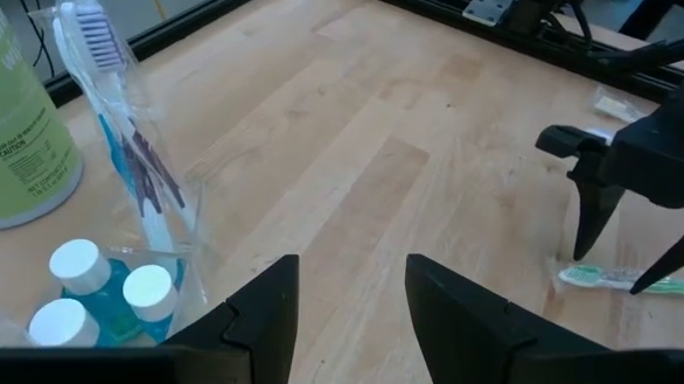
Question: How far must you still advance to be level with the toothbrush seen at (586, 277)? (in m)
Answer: ~0.178 m

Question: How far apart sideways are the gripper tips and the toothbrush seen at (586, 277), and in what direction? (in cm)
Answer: right by 21.7 cm

